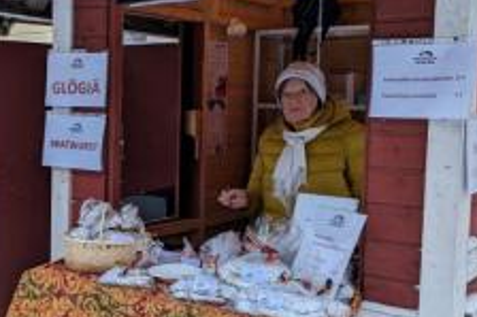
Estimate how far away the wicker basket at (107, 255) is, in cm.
310.5
